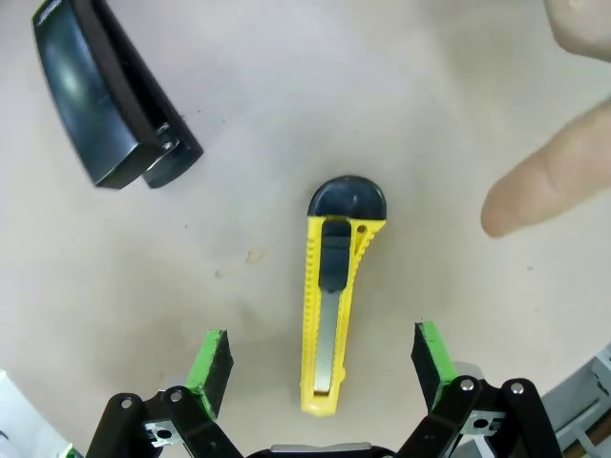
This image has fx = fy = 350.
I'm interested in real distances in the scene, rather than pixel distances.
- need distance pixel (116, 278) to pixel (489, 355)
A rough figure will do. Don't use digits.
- Twenty-four centimetres.
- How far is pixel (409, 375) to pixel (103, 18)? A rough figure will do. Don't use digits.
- Twenty-seven centimetres.
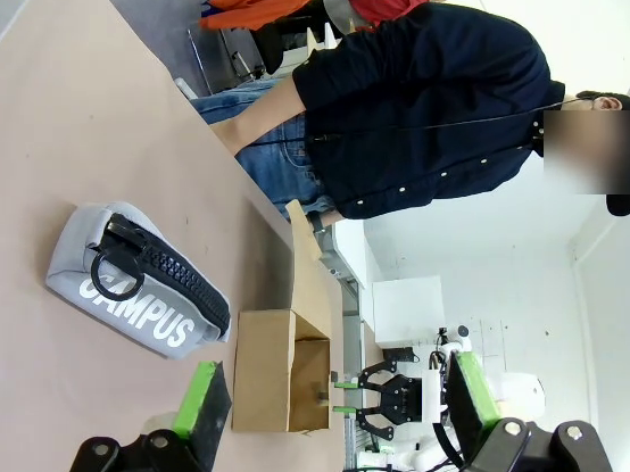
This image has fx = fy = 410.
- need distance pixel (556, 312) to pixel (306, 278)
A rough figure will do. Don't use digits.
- Three hundred twenty-five centimetres.
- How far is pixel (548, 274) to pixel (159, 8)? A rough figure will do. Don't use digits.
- Three hundred fifty-one centimetres.
